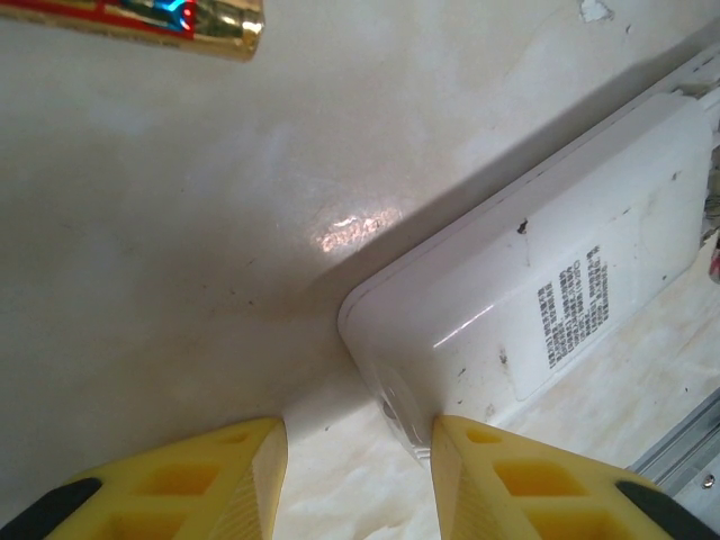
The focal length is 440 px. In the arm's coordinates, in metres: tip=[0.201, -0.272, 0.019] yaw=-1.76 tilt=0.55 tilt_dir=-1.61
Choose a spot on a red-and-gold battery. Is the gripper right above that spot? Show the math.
Red-and-gold battery: pixel (214, 27)
Spot straight below the gripper: (340, 416)
Gap right in the image ≈ -0.023 m
Gap up in the image ≈ 0.074 m
Image right, in the arm's axes = (cos(yaw), sin(yaw)) = (cos(-1.76), sin(-1.76)) = (-0.188, -0.982)
Image up, in the arm's axes = (-sin(yaw), cos(yaw)) = (0.982, -0.188)
Move = gap right × image right + gap up × image up = -0.023 × (-0.188, -0.982) + 0.074 × (0.982, -0.188) = (0.077, 0.009) m
Goal = tip + move = (0.201, -0.272) + (0.077, 0.009) = (0.278, -0.263) m
Length of the move = √(0.077² + 0.009²) = 0.078 m
Lined up (within 0.02 m)? 0.078 ≥ 0.02, so no
